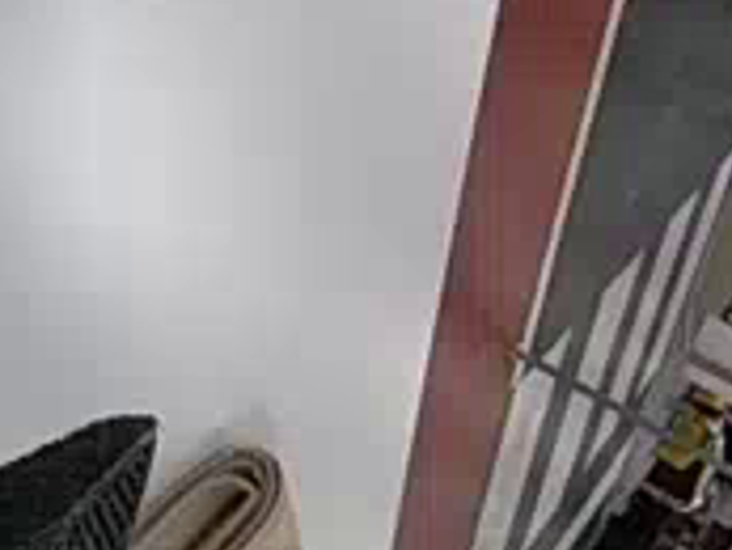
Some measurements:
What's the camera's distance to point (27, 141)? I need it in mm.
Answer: Around 319 millimetres.
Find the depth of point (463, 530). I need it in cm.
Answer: Point (463, 530) sits about 454.2 centimetres away.
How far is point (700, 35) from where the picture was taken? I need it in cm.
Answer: About 405.4 centimetres.
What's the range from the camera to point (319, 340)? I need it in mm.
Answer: It's 552 millimetres away.
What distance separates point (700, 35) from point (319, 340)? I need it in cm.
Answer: approx 401.8 centimetres
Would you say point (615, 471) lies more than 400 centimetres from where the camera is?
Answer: Yes.
